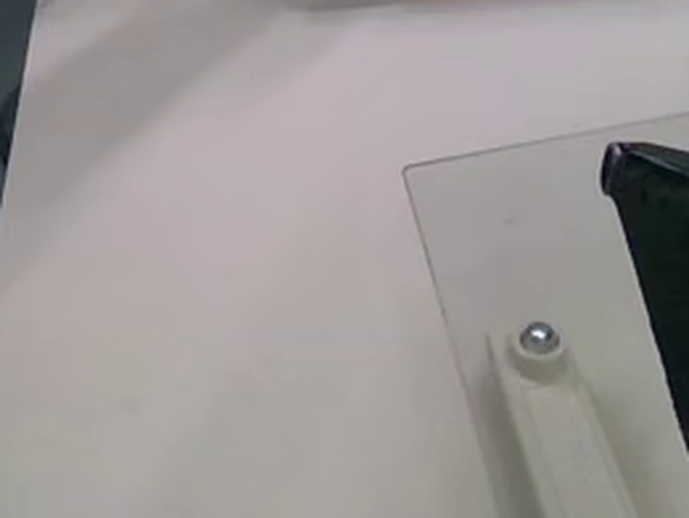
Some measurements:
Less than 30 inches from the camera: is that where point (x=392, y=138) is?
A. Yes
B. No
A
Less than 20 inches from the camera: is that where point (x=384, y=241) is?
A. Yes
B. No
A
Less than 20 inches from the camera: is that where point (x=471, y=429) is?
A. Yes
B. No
A
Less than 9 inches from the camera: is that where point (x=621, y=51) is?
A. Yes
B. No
B
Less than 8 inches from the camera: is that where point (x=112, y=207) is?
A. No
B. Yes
A
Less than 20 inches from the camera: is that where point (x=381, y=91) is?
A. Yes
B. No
A
